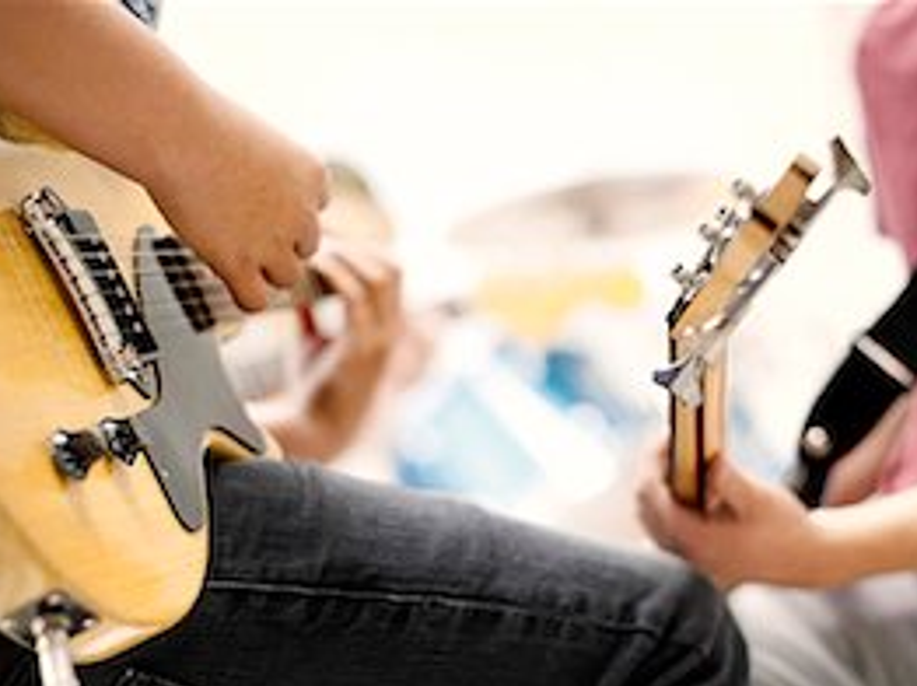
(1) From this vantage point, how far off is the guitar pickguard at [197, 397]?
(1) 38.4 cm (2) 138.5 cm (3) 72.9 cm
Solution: 2
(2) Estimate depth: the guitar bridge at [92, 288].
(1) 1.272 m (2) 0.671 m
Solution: 1
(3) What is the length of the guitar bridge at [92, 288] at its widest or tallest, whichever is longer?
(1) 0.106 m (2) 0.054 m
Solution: 1
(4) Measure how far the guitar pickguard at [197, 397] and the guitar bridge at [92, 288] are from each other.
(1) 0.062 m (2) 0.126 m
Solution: 2
